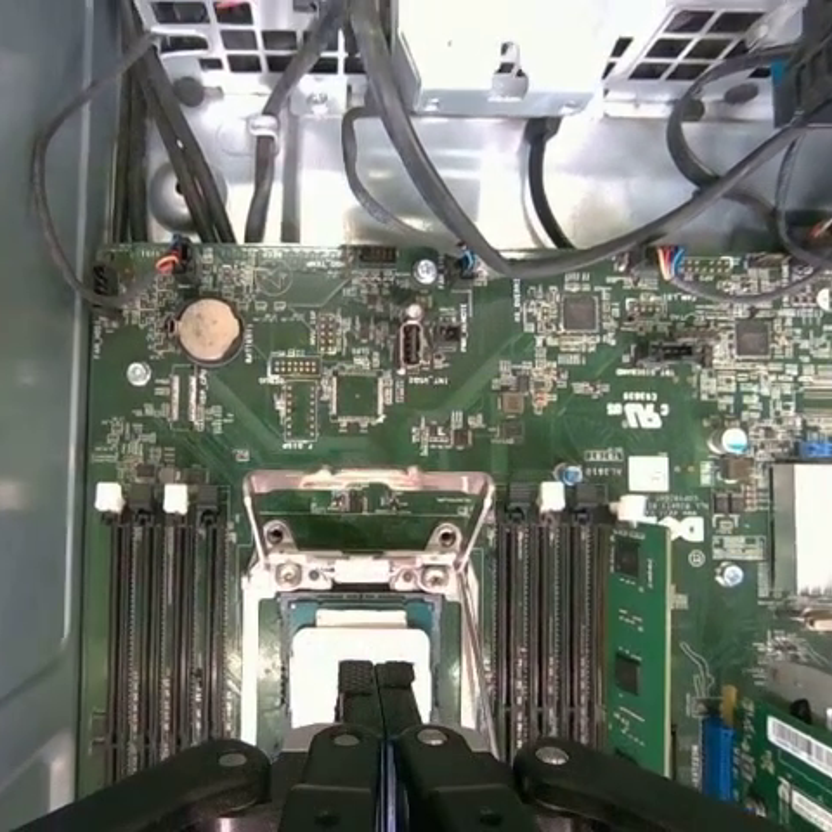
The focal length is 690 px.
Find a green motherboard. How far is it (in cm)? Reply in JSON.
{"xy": [612, 415], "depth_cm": 22.7}
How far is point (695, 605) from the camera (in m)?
0.223
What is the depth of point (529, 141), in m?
0.241
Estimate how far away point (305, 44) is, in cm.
21.9
